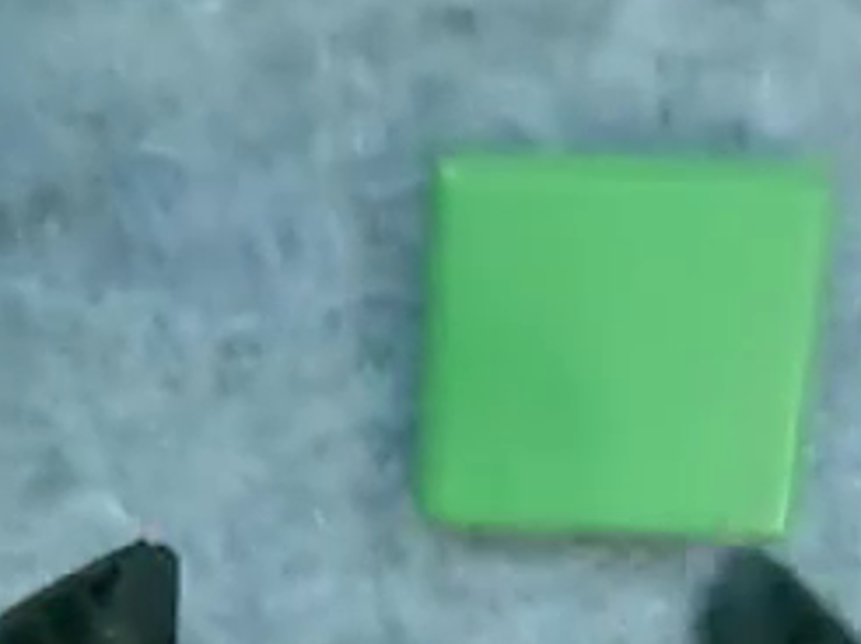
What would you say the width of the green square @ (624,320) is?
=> 1.4 inches
